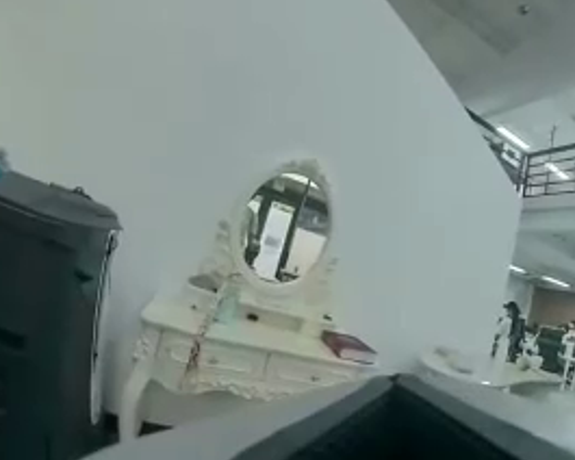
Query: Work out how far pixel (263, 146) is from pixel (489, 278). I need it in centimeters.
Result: 175.3 cm
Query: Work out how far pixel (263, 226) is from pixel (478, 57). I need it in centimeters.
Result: 574.4 cm
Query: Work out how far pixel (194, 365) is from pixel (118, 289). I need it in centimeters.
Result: 56.9 cm
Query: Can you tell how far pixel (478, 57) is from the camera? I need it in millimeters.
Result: 4907 mm
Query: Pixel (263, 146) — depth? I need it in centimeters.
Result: 163.1 cm
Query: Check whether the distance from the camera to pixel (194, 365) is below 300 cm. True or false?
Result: True
